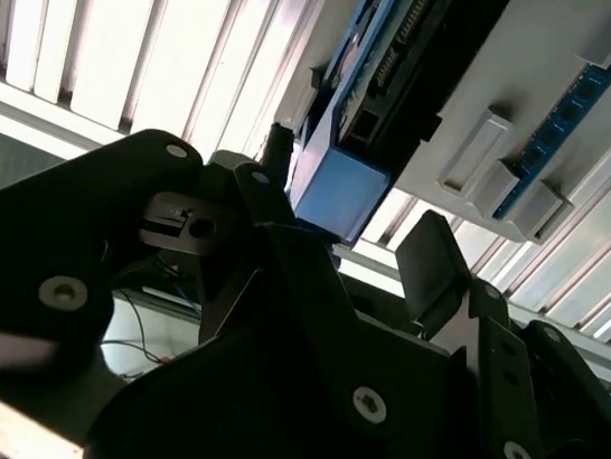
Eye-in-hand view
distance camera to the surface at (x=119, y=185) = 87 millimeters
the disk at (x=339, y=190) depth = 138 millimeters
the surface at (x=273, y=85) camera depth = 276 millimeters
distance from the disk at (x=339, y=190) to the surface at (x=341, y=319) = 68 millimeters
the surface at (x=218, y=405) observed depth = 63 millimeters
nearer item, the surface at (x=341, y=319) vs the surface at (x=9, y=76) = the surface at (x=341, y=319)
the surface at (x=76, y=284) distance from lens = 66 millimeters
